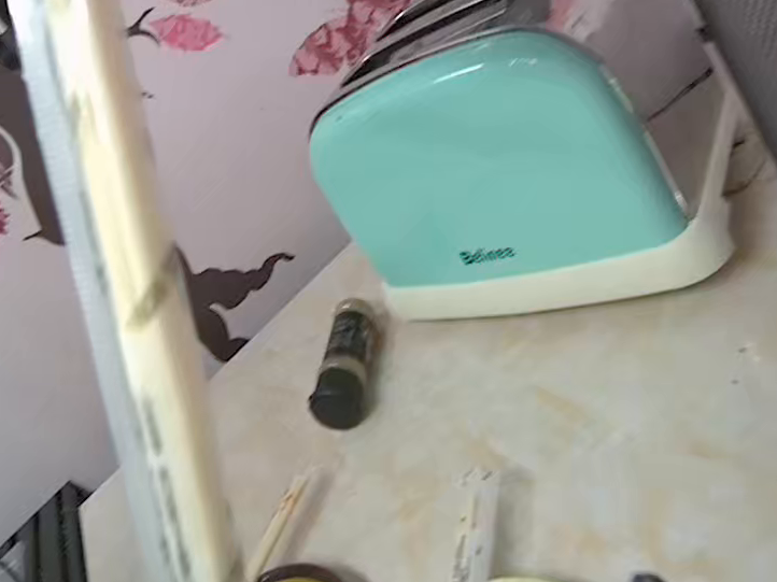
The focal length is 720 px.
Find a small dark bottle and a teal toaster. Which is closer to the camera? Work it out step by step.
Small dark bottle: pixel (339, 402), depth ≈ 55.2 cm
Teal toaster: pixel (483, 155), depth ≈ 46.2 cm
Compare the depths: 46.2 < 55.2
Answer: teal toaster
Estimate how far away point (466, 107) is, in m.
0.447
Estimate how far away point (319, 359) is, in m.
0.667
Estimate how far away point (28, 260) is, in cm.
73.0
